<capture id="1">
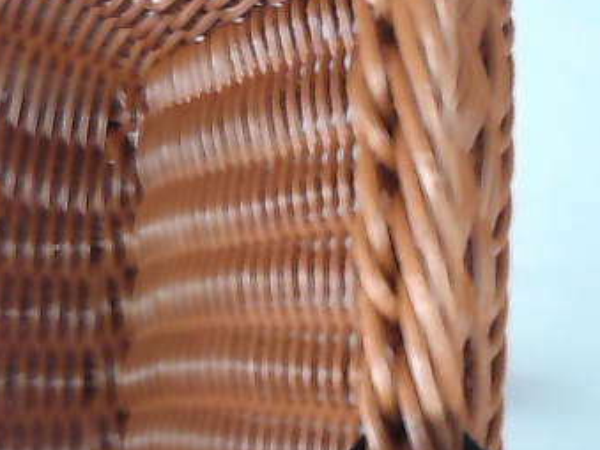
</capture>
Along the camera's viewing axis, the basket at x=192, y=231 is 257mm out.
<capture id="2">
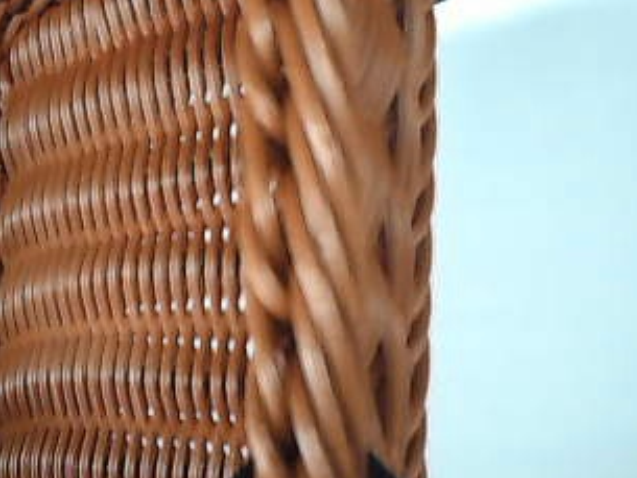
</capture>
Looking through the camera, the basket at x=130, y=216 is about 215mm away.
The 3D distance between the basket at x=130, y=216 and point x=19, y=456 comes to 70mm.
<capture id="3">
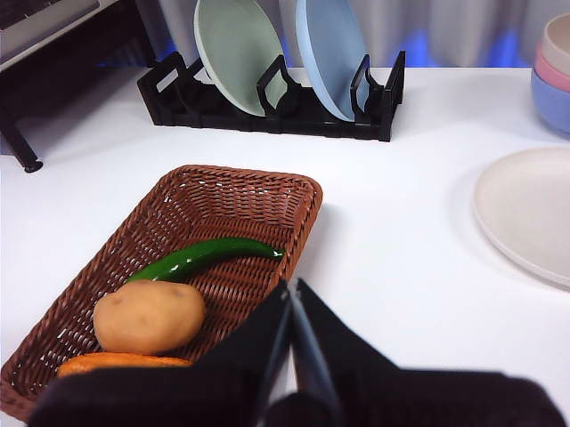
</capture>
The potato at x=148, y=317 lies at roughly 322mm from the camera.
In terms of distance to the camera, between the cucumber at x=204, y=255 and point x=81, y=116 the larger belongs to point x=81, y=116.
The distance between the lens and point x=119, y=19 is 781mm.
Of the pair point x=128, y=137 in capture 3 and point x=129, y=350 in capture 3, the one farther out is point x=128, y=137 in capture 3.
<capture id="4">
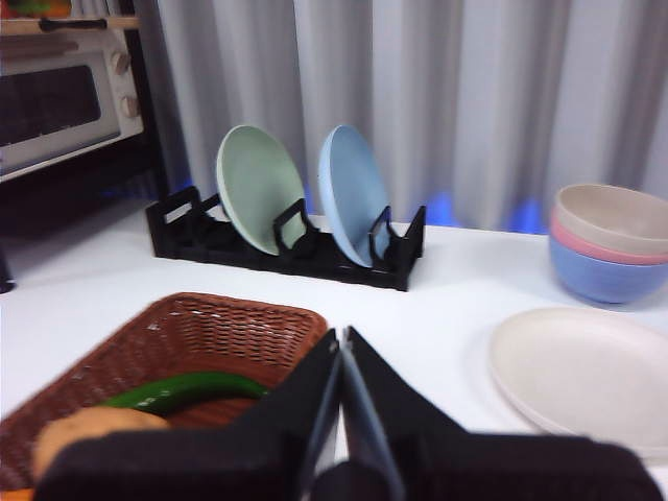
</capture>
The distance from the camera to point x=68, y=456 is 54mm.
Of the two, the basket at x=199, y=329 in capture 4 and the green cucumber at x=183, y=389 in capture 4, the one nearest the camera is the green cucumber.
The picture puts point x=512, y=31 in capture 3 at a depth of 670mm.
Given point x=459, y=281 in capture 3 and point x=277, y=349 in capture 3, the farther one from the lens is point x=459, y=281 in capture 3.
